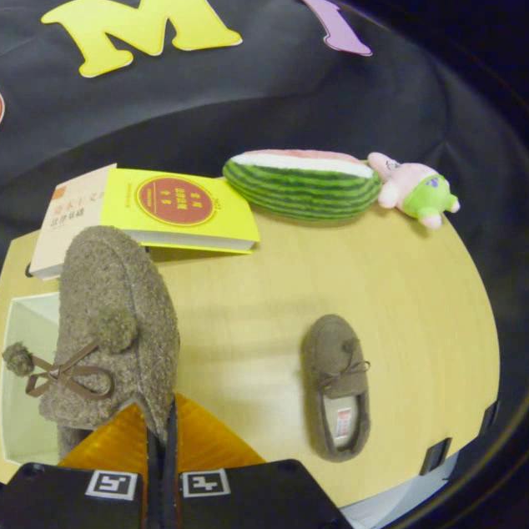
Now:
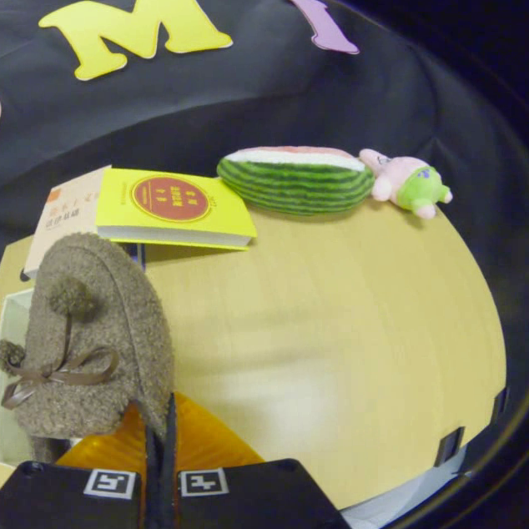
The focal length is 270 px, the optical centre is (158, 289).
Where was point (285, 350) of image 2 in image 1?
[283, 356]
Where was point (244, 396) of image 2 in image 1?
[241, 399]
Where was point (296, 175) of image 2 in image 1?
[302, 181]
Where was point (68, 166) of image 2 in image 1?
[73, 163]
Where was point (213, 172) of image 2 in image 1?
[218, 173]
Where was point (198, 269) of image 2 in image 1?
[200, 272]
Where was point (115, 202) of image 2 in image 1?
[120, 204]
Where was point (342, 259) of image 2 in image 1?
[344, 266]
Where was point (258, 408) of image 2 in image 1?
[253, 411]
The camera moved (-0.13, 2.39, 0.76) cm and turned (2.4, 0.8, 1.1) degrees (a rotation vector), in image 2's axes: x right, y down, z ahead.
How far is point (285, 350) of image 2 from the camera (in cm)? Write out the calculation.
In image 1: (283, 356)
Lens distortion: too large to triangulate
Depth ~ 34.7 cm
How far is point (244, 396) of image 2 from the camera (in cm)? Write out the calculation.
In image 1: (241, 399)
Lens distortion: too large to triangulate
Depth ~ 33.0 cm
